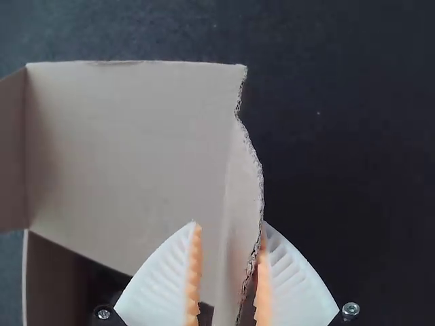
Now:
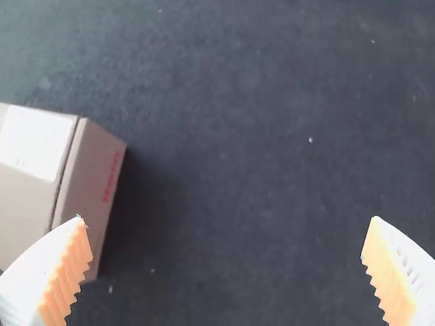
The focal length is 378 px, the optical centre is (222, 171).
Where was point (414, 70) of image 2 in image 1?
out of view
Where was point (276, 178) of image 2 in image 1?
out of view
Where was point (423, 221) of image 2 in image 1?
out of view
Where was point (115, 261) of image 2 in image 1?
out of view
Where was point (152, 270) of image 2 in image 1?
out of view
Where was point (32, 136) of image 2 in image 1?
out of view
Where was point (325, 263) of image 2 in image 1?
out of view
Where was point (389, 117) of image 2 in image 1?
out of view
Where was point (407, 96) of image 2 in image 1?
out of view
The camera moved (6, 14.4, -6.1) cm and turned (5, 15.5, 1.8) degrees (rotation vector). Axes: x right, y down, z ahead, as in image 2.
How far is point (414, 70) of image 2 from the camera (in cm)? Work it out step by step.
Same point in image 1: out of view, so can't triangulate
Depth ≈ 31.7 cm
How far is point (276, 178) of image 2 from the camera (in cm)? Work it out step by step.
Same point in image 1: out of view, so can't triangulate
Depth ≈ 31.1 cm
